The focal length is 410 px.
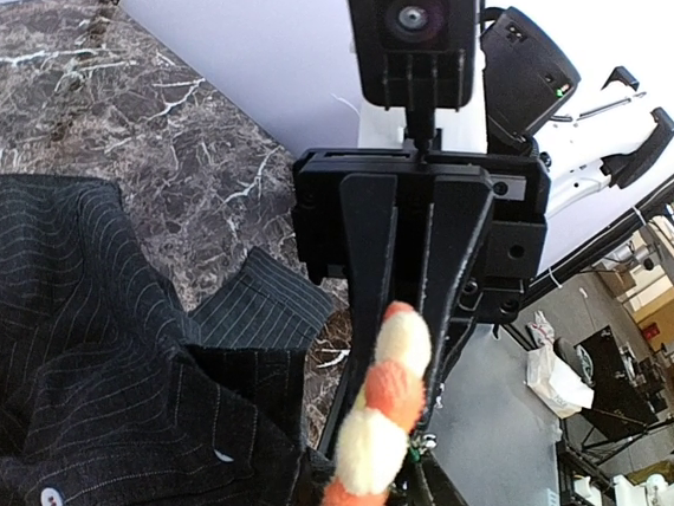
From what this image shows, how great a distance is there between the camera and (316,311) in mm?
458

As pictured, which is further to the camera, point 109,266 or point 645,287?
point 645,287

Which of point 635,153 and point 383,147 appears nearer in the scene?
point 383,147

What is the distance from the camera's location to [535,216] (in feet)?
0.480

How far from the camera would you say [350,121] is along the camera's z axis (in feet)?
2.106

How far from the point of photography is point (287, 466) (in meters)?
0.074

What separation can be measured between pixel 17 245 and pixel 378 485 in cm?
29.7

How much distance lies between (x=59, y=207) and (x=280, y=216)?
29.8 centimetres

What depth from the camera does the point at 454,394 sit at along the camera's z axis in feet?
1.798

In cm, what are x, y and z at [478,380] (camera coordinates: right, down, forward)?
(23.0, 20.7, 61.3)

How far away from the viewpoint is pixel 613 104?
31.3cm

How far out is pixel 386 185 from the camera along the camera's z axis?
0.133m

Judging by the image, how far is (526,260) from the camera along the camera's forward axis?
0.492 ft

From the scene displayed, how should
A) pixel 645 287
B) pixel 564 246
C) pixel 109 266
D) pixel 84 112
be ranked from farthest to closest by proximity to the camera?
pixel 645 287
pixel 564 246
pixel 84 112
pixel 109 266

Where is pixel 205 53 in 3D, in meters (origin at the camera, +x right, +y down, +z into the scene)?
(-0.230, -0.346, 0.624)

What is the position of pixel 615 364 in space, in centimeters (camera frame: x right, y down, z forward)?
(241.2, 96.4, 285.3)

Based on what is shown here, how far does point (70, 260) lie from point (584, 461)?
91.9 cm

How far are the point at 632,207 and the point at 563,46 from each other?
1.011 ft

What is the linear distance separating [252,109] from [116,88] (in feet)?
0.838

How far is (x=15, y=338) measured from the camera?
211mm

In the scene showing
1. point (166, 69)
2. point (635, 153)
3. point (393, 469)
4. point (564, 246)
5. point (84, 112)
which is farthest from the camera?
point (564, 246)

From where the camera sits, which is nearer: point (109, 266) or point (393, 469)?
point (393, 469)

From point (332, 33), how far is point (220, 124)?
0.225 metres
